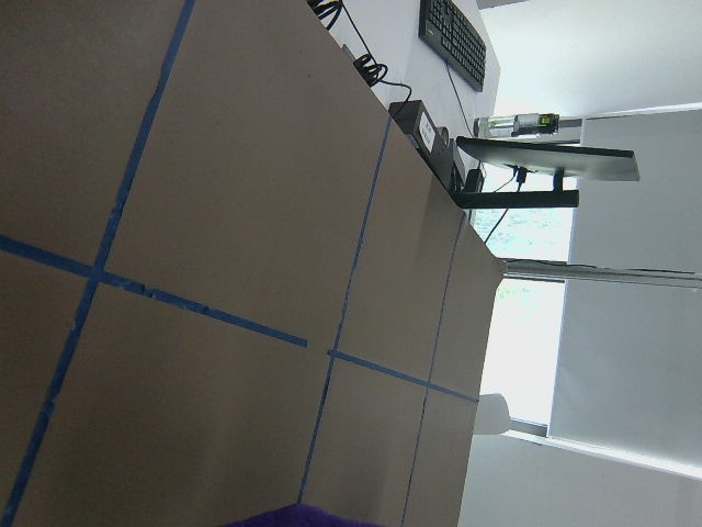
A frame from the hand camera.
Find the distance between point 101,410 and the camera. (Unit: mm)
Approximately 433 millimeters.
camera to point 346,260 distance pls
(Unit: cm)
That's 75.5 centimeters.
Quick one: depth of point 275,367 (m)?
Somewhere near 0.630 meters.
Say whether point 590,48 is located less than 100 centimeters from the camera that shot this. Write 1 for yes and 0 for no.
0
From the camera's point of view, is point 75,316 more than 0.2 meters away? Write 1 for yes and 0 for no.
1
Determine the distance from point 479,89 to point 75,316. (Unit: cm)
~135.4 centimeters
